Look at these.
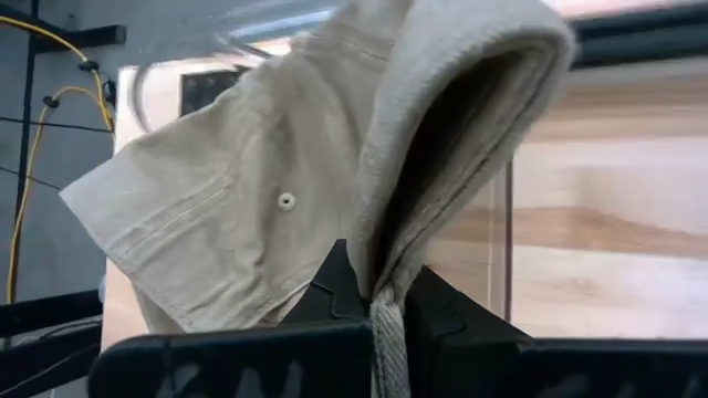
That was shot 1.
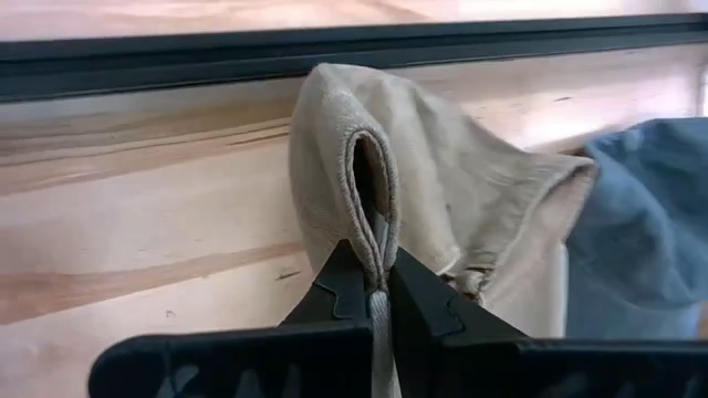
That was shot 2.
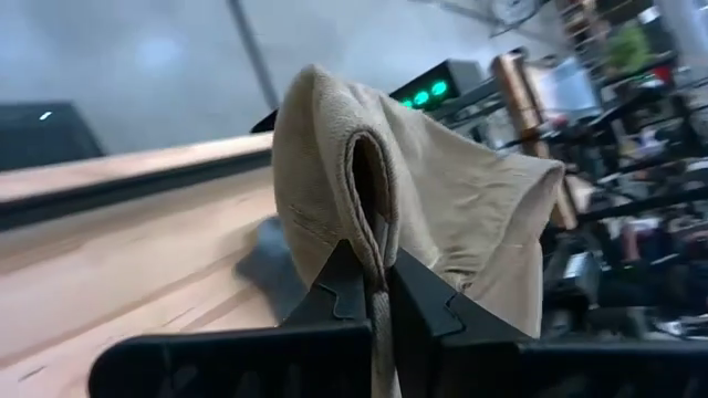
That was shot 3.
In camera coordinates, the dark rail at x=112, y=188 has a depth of 32.8 centimetres.
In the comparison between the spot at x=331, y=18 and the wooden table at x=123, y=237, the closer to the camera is the wooden table at x=123, y=237.
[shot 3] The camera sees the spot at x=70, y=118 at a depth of 67.3 centimetres.
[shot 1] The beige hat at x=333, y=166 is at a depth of 18.5 centimetres.
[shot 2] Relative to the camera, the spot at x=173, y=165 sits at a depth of 17.9 centimetres.
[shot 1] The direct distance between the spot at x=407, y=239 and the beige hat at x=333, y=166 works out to 11.6 centimetres.
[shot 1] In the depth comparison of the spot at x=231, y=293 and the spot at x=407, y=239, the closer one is the spot at x=407, y=239.
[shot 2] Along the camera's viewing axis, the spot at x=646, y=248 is 24.1 centimetres out.
